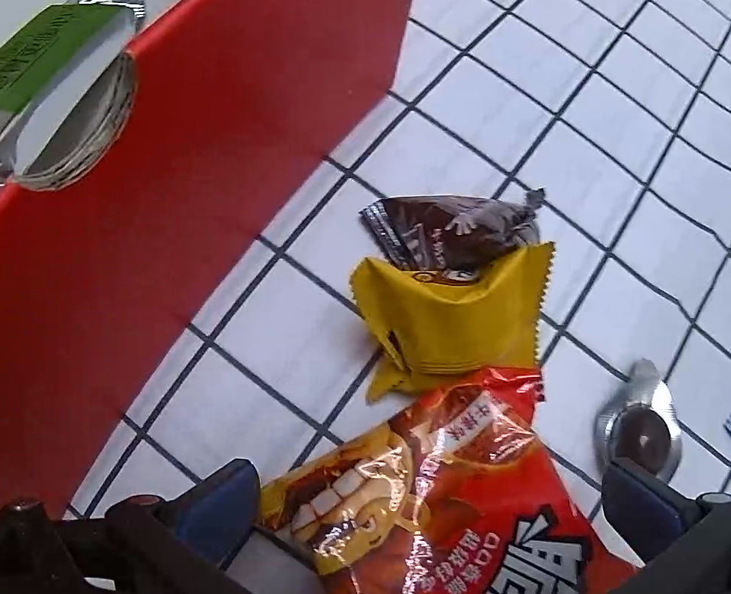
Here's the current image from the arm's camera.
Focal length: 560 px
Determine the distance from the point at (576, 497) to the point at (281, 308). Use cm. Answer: 12.0 centimeters
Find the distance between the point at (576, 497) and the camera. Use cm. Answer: 17.4 centimeters
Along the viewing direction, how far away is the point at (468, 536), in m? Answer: 0.135 meters
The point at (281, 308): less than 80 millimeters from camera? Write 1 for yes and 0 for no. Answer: 0
